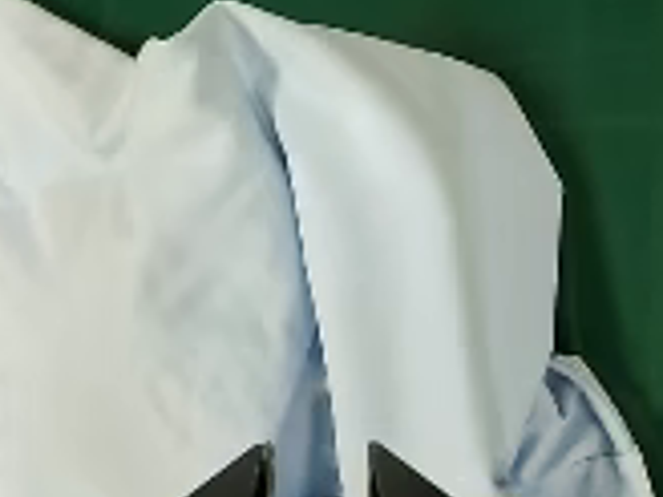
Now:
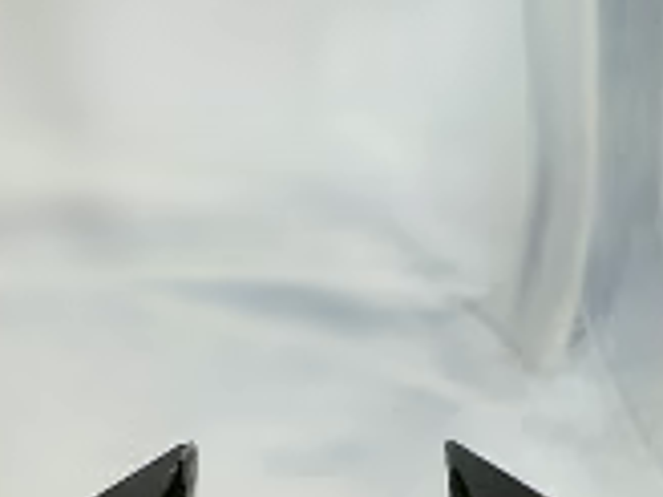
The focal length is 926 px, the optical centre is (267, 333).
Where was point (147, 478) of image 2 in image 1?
on the gripper
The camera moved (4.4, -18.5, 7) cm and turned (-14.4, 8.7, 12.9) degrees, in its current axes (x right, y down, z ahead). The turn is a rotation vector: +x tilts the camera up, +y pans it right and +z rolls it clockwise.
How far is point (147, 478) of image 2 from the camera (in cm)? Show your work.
Match in image 1: it moves with the camera, so can't triangulate
Estimated depth ≈ 15.0 cm
